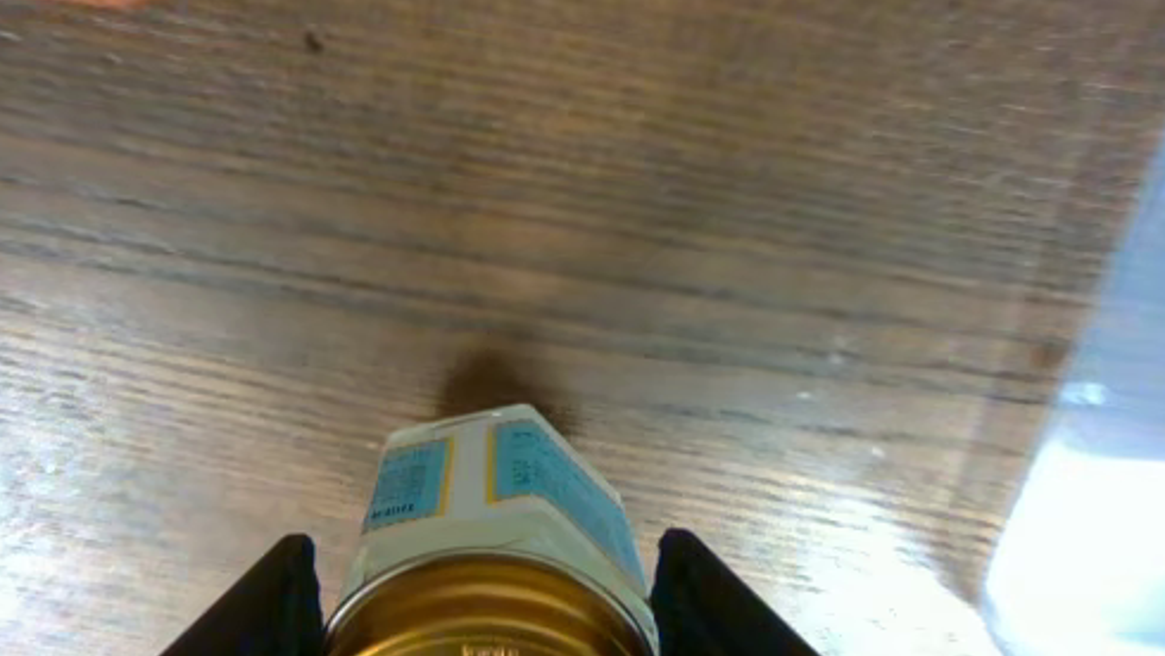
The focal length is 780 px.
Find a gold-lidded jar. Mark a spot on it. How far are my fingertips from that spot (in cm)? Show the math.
Where the fingertips would meet: pixel (487, 574), depth ~ 9.5 cm
Gold-lidded jar: pixel (479, 640), depth ~ 7.2 cm
Forward = object depth - fingertip depth = 7.2 - 9.5 = -2.3 cm
Right of the fingertips ~ -0.1 cm
Down from the fingertips ~ -0.2 cm
Straight-line distance = sqrt(forward**2 + right**2 + down**2) = sqrt((-2.3)**2 + (-0.1)**2 + (-0.2)**2) = 2.3 cm
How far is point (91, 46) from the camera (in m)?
0.116
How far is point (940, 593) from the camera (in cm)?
14.2
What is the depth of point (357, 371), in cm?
13.2
